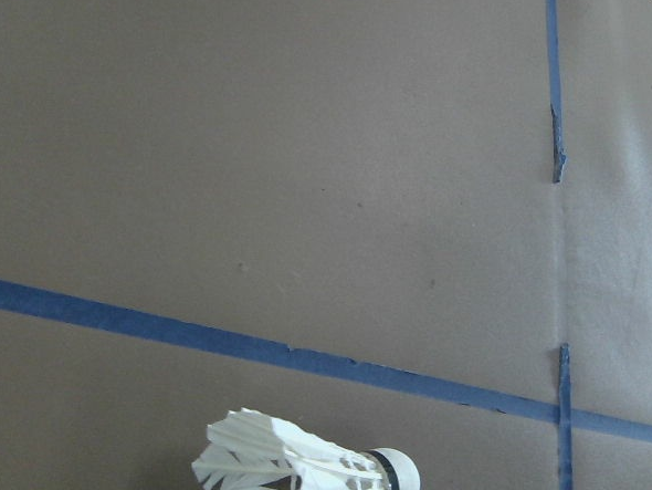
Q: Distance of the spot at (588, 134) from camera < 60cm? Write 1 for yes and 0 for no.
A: 1
